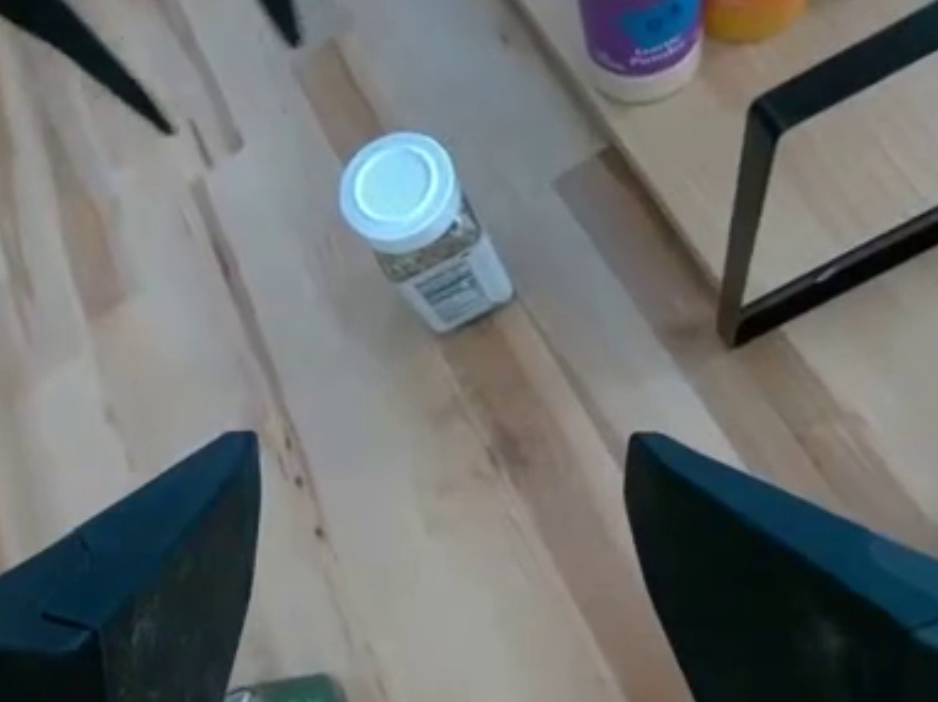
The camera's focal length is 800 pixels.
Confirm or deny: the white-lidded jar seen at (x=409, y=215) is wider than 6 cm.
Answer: No.
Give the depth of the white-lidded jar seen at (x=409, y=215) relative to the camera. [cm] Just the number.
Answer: 28.6
